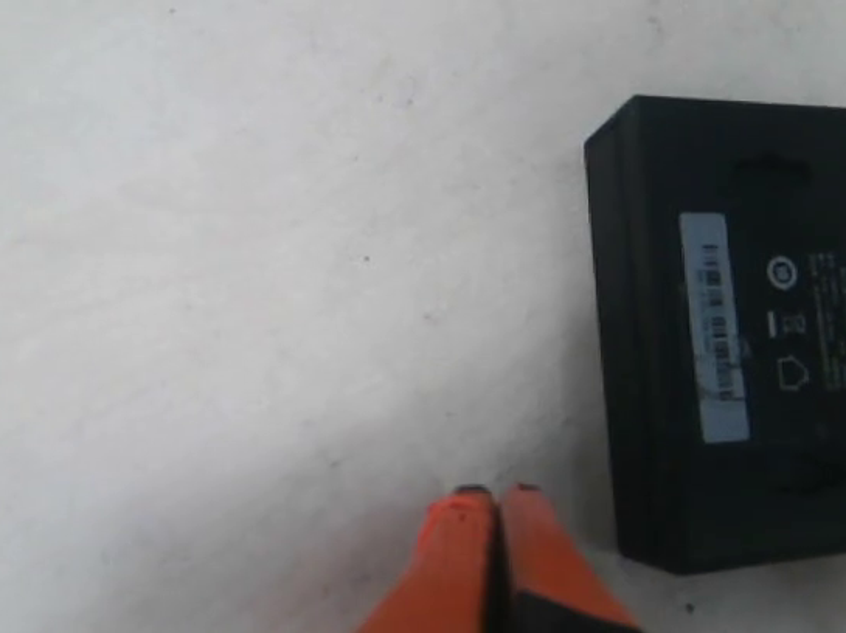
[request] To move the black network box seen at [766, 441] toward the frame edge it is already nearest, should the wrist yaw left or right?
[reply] Left
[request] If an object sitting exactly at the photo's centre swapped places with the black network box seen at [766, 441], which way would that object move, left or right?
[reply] Right
